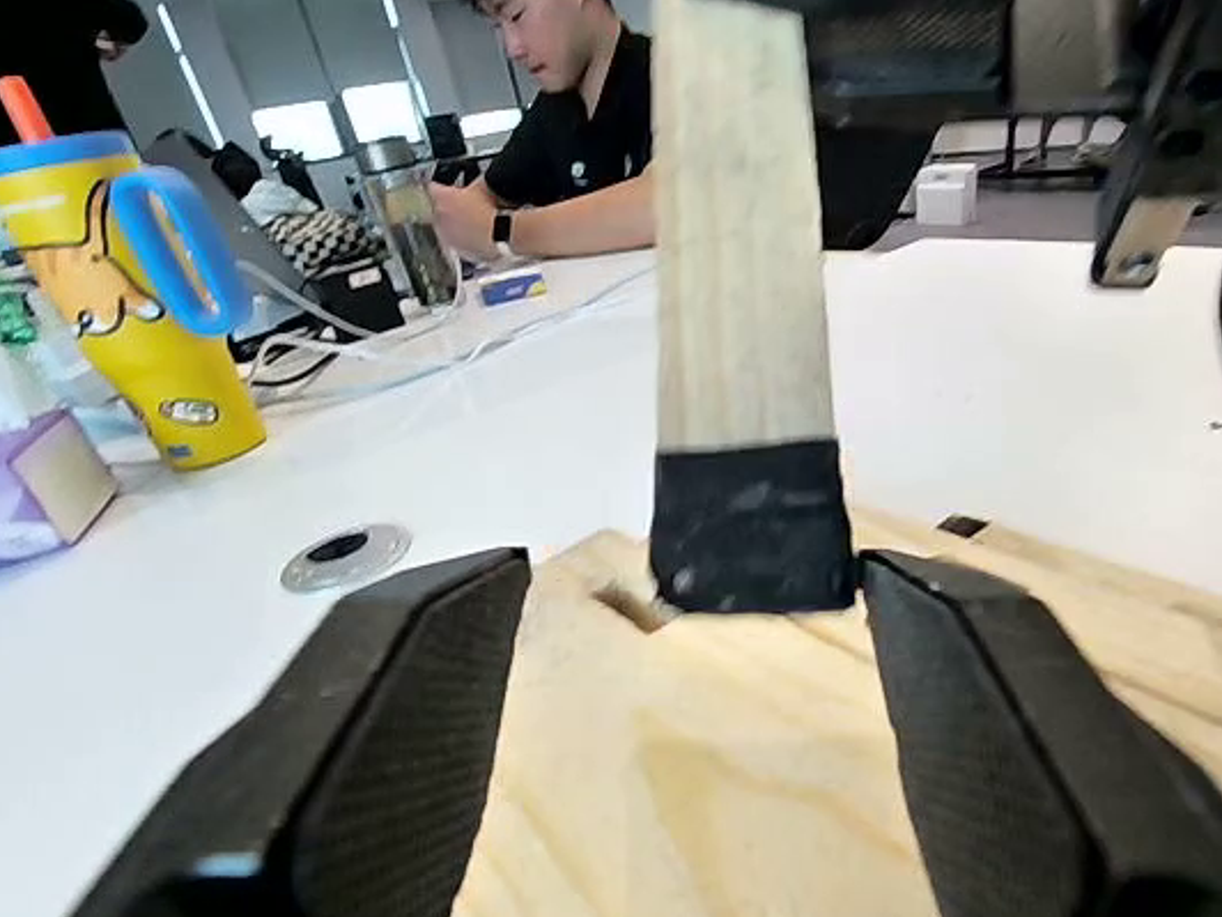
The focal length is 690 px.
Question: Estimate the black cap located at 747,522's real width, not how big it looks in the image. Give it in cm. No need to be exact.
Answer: 3

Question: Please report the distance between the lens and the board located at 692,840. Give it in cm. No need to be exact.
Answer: 15

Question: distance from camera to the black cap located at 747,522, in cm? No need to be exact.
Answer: 11

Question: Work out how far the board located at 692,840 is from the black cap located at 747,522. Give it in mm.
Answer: 81

